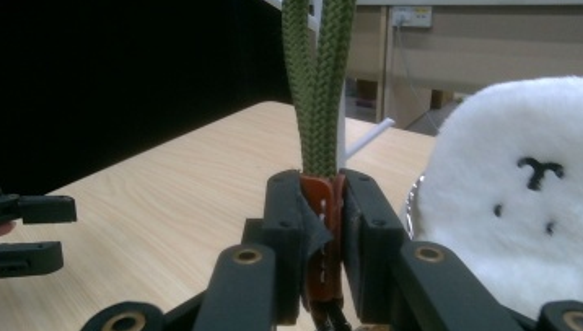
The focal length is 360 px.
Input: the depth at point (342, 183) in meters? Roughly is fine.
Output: about 0.09m
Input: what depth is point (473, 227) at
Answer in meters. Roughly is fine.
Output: about 0.20m
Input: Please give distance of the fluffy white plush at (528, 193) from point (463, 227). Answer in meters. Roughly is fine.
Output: about 0.04m
